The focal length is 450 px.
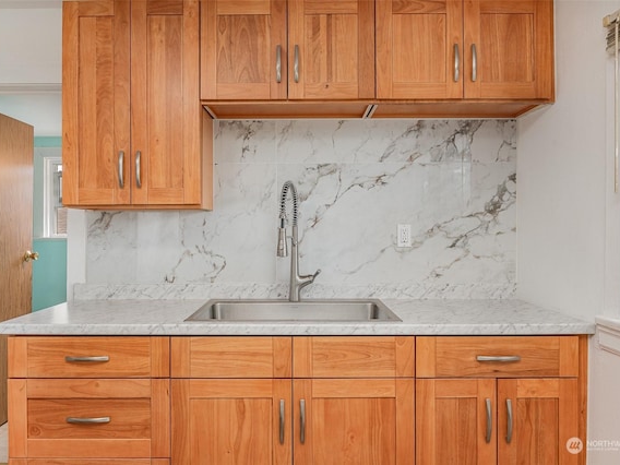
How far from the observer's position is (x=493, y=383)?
1.62 meters

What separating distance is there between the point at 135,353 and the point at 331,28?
1479mm

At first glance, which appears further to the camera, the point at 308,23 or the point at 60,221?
the point at 60,221

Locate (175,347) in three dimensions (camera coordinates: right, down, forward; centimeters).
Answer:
(-48, 41, 160)

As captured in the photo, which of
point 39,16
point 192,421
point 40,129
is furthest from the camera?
point 40,129

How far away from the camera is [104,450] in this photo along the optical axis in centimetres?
160

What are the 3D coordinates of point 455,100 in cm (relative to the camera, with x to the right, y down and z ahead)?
(61, -55, 189)

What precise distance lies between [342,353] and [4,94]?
6.88ft

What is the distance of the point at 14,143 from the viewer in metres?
2.93

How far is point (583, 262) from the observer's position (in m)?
1.69

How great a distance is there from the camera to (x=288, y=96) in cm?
186

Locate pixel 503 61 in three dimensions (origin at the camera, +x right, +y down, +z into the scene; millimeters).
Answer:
(794, -701, 1868)

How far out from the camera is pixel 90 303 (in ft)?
6.79

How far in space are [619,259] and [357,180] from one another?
3.66 feet

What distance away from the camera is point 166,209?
201cm

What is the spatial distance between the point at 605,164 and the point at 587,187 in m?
0.12

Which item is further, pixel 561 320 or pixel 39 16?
pixel 39 16

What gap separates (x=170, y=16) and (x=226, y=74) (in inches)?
13.2

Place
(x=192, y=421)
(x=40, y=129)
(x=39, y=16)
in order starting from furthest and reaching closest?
(x=40, y=129) > (x=39, y=16) > (x=192, y=421)

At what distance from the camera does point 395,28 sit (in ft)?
6.10

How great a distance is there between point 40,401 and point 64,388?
0.10 meters

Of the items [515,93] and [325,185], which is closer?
[515,93]

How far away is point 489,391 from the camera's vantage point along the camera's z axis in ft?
5.30
